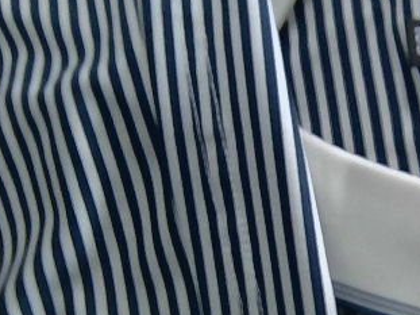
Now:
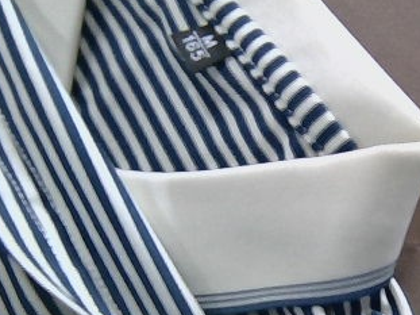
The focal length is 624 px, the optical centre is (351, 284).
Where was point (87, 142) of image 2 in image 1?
[288, 97]
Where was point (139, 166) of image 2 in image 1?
[321, 131]
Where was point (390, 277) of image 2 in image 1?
out of view
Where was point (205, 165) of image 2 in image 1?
[386, 157]
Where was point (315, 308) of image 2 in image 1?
out of view
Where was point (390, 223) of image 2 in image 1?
out of view
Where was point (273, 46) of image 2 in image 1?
out of view
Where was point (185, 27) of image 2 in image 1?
out of view
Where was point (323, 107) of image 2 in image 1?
out of view
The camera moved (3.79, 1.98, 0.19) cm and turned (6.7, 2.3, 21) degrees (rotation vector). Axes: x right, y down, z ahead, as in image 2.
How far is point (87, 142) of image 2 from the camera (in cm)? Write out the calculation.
Match in image 1: (288, 97)
Lens distortion: small
With the camera's turn undone = (288, 97) rotated by (-6.7, -2.3, -21) degrees = (216, 210)
Disparity in x = 216 - 87 = 129 px
Pixels from centre = 216 - 351 = -135 px
Depth = (focal length * move right - pixels from centre * move ahead) / disparity = (624 * 3.79 - (-135) * 0.19) / 129 = (2364.96 - (-25.65)) / 129 = 2390.61 / 129 = 18.5 cm
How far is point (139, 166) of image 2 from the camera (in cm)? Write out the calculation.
Match in image 1: (321, 131)
Lens distortion: small
With the camera's turn undone = (321, 131) rotated by (-6.7, -2.3, -21) degrees = (258, 229)
Disparity in x = 258 - 139 = 119 px
Pixels from centre = 258 - 351 = -93 px
Depth = (focal length * move right - pixels from centre * move ahead) / disparity = (624 * 3.79 - (-93) * 0.19) / 119 = (2364.96 - (-17.67)) / 119 = 2382.63 / 119 = 20.0 cm
